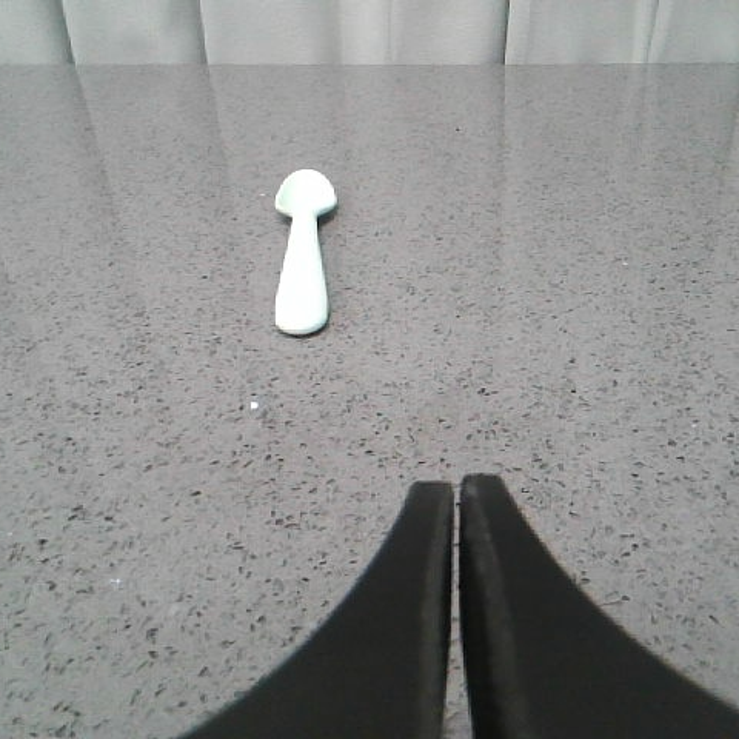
Teleop check — nudging the hand 67 cm forward, would it still be short of the spoon at [305, 196]? Write 1 for yes and 0 for no.

0

Is the spoon at [305, 196] leftward or rightward of the gripper?

left

